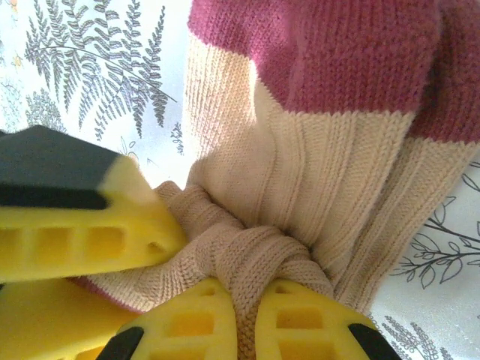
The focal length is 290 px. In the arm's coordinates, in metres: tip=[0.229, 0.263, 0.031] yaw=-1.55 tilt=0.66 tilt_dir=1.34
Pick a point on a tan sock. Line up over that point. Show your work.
Tan sock: at (315, 166)
Where the gripper would land: (284, 257)
Gap right in the picture ~ 0.019 m
Gap up in the picture ~ 0.043 m
Picture right, in the arm's axes = (cos(yaw), sin(yaw)) = (cos(-1.55), sin(-1.55)) = (0.021, -1.000)
Picture up, in the arm's axes = (-sin(yaw), cos(yaw)) = (1.000, 0.021)
Move = gap right * picture right + gap up * picture up = 0.019 * (0.021, -1.000) + 0.043 * (1.000, 0.021) = (0.043, -0.018) m
New position = tip + move = (0.229, 0.263) + (0.043, -0.018) = (0.272, 0.245) m
Distance to move = sqrt(0.043**2 + (-0.018)**2) = 0.047 m
Lined up to begin with (within 0.02 m)? 0.047 >= 0.02, so no
